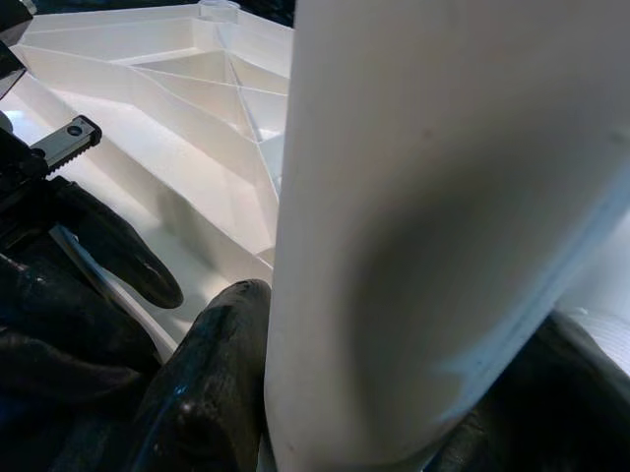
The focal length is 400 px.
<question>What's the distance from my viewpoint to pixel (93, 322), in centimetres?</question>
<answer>14.3 centimetres</answer>
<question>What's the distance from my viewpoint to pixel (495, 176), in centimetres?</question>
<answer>5.8 centimetres</answer>
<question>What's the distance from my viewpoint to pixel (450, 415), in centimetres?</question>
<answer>5.9 centimetres</answer>
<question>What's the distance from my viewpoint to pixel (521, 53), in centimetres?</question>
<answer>5.3 centimetres</answer>
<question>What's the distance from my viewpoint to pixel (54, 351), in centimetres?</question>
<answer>13.2 centimetres</answer>
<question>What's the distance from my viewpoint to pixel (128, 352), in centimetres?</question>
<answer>14.7 centimetres</answer>
